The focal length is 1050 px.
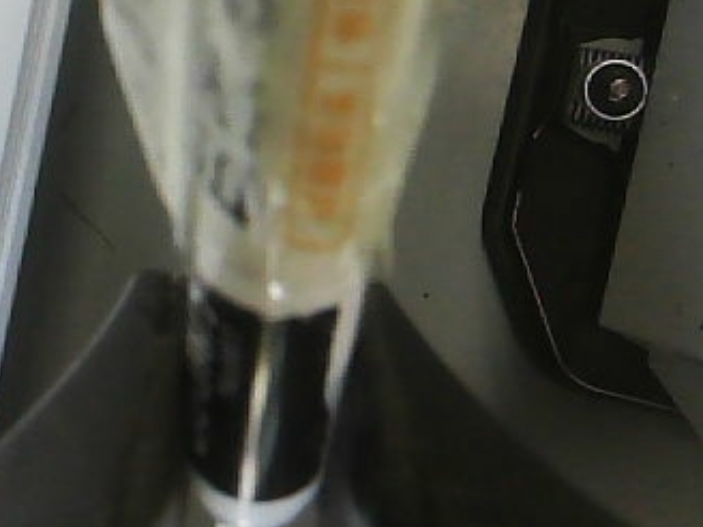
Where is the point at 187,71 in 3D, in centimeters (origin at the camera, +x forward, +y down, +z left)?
(8.3, -1.5, 1.3)

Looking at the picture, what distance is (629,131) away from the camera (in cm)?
85.3

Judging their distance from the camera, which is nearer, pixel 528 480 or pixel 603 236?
pixel 528 480

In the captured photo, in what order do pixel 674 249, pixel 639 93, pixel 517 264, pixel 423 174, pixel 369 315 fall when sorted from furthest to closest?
pixel 423 174 → pixel 517 264 → pixel 639 93 → pixel 674 249 → pixel 369 315

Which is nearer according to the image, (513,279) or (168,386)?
(168,386)

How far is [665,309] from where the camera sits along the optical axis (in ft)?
2.486

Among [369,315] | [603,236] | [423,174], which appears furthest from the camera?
[423,174]

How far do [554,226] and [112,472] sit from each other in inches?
34.09

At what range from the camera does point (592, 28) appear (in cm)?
89.3

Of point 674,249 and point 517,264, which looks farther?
point 517,264

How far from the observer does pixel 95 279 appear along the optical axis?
1.087m

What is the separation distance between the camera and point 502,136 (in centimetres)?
102.3

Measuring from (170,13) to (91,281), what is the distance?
1.040 m

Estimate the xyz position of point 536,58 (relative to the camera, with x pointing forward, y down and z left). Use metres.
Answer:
(0.963, -0.187, -0.170)

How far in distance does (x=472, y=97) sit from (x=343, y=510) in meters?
0.951

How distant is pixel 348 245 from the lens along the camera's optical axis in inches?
3.88

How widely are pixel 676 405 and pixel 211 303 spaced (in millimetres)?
871

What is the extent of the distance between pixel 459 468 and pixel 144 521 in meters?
0.024

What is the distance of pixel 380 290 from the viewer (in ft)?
0.384

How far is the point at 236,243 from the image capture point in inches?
3.73

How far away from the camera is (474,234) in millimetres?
1054

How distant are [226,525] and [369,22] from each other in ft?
0.226

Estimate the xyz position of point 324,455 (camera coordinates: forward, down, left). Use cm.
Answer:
(11.6, 2.0, 0.3)
